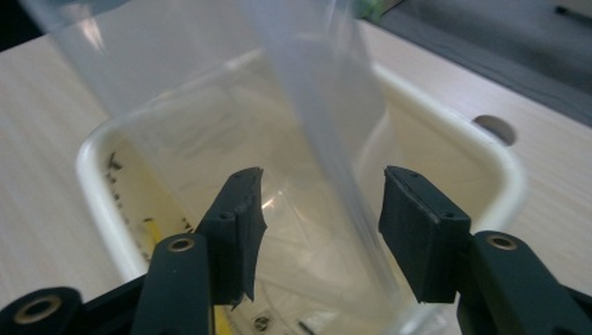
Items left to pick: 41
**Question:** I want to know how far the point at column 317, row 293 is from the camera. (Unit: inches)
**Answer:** The point at column 317, row 293 lies at roughly 9.5 inches from the camera.

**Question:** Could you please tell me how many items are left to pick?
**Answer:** 41 items

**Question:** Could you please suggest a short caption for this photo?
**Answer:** Gripper over a tub with clear plastic

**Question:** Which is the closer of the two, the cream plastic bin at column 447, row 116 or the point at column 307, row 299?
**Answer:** Of the cream plastic bin at column 447, row 116 and the point at column 307, row 299, the lower depth value goes to the cream plastic bin at column 447, row 116.

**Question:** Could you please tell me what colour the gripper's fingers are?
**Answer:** The gripper's fingers are black.

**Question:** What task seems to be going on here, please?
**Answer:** Handling clear plastic at a container

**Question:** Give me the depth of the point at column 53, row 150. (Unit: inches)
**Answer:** Looking through the camera, the point at column 53, row 150 is about 12.3 inches away.

